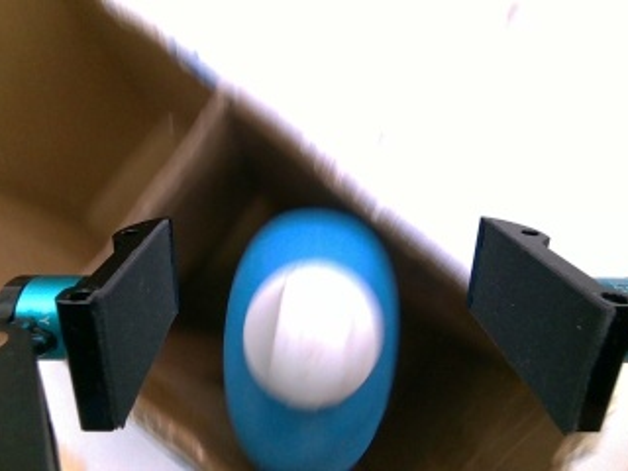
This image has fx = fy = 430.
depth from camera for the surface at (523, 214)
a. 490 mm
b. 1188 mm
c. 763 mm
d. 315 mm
d.
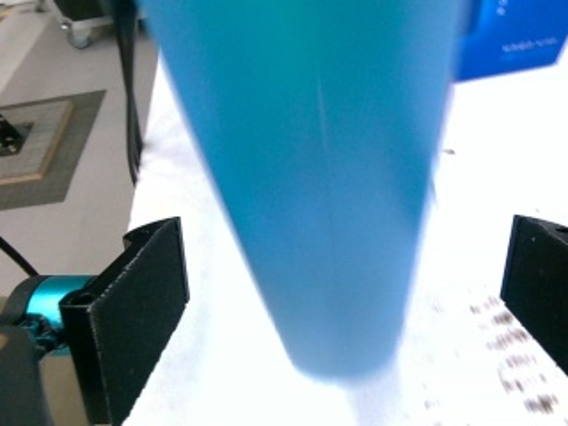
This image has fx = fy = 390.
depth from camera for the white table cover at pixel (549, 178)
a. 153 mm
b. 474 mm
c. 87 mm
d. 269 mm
d.
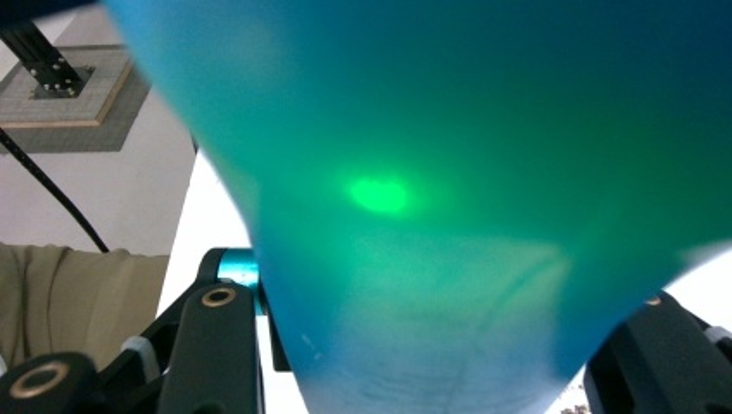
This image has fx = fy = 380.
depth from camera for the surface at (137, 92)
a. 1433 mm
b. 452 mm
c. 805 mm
a.
